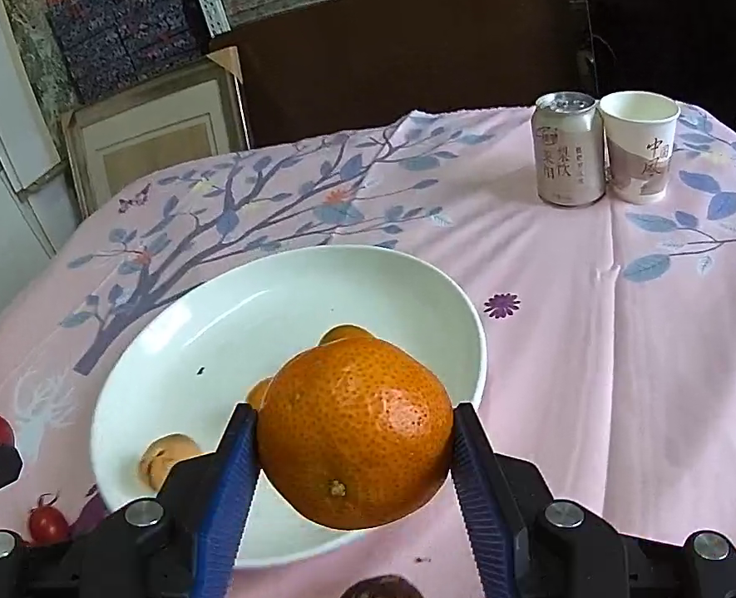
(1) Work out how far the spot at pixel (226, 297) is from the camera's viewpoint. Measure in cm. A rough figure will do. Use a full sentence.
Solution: Along the camera's viewing axis, the spot at pixel (226, 297) is 40 cm out.
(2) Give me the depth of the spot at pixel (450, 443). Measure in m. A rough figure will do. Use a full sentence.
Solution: In this image, the depth of the spot at pixel (450, 443) is roughly 0.11 m.
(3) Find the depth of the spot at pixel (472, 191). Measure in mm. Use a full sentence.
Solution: The estimated depth of the spot at pixel (472, 191) from the camera is 485 mm.
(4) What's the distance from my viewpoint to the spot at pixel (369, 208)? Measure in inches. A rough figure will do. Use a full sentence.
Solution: The range from the camera to the spot at pixel (369, 208) is 20 in.
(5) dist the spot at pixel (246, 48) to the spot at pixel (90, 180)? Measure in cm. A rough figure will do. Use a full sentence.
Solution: Measured in 3D, the distance from the spot at pixel (246, 48) to the spot at pixel (90, 180) is 66 cm.
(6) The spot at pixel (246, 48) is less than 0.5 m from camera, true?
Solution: No.
